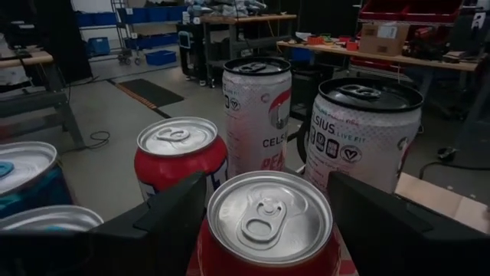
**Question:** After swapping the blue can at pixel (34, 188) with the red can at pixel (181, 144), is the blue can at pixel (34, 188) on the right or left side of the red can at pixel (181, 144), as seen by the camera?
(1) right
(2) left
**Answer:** 1

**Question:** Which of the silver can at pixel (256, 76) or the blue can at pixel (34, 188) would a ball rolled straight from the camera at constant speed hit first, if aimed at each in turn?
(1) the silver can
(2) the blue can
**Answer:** 2

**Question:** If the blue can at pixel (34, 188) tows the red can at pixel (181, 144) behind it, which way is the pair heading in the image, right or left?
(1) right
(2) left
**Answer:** 2

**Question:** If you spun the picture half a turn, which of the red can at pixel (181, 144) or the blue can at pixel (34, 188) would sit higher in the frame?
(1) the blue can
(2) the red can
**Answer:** 1

